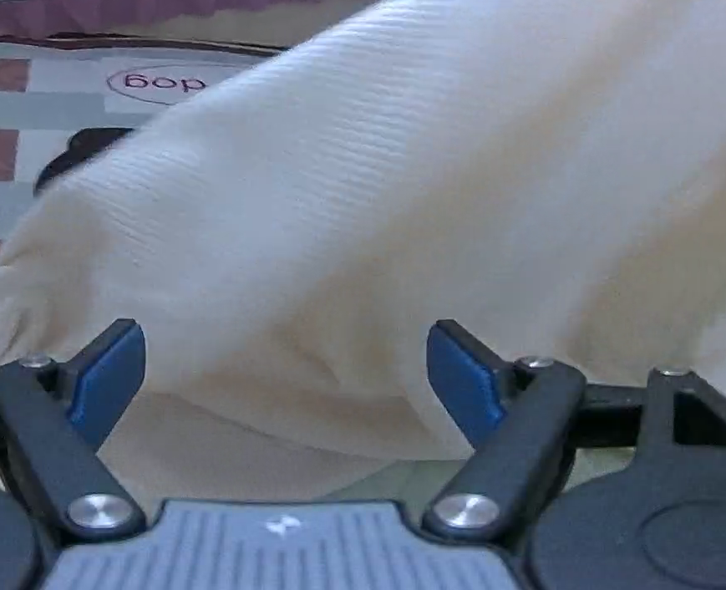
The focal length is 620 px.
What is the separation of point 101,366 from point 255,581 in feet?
0.22

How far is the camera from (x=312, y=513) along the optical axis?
0.07 m

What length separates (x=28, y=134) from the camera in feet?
1.45

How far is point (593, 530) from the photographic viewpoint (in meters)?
0.06

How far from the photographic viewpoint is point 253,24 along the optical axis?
645mm

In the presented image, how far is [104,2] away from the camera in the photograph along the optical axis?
1.848 ft

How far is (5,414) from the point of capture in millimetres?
79

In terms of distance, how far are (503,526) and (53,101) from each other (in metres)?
0.55

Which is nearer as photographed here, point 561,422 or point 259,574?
point 259,574

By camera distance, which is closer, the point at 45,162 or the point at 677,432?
the point at 677,432

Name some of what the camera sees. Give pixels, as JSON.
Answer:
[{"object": "cream garment", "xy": [440, 188]}]

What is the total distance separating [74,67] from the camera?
53.3cm

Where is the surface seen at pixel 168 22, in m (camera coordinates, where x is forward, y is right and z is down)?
(0.608, -0.212, -0.297)

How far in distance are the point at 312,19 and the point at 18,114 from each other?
36.1cm

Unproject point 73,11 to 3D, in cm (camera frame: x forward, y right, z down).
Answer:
(55.5, -30.7, -29.8)

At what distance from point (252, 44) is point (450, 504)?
2.241 ft

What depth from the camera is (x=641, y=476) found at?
0.231 feet

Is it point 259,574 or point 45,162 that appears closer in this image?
point 259,574
